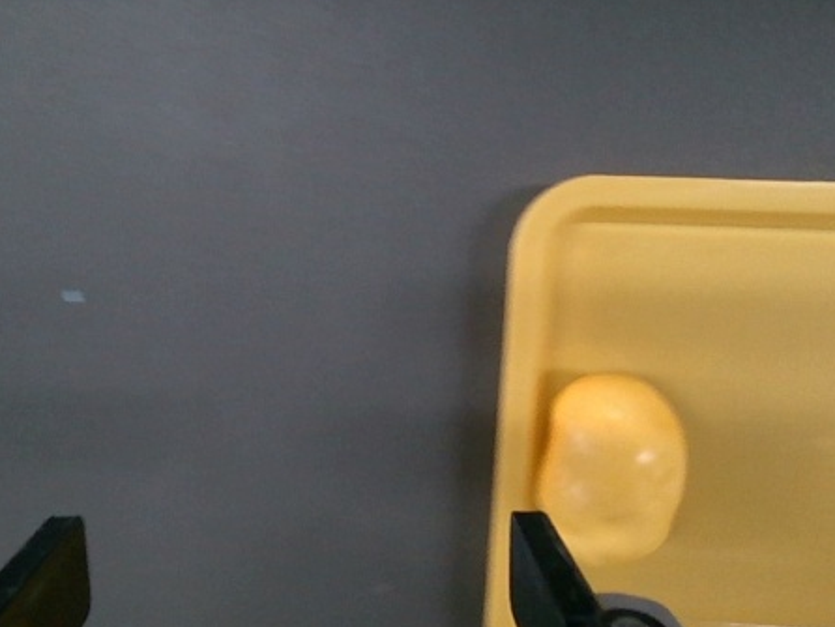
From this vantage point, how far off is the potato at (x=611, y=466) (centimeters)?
32.5 centimeters.
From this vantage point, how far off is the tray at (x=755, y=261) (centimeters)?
35.3 centimeters.
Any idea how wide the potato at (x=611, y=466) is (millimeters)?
Best guess: 64 millimeters.
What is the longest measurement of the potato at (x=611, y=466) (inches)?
3.5 inches, roughly.
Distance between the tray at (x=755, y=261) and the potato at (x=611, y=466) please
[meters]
About 0.127 meters apart.
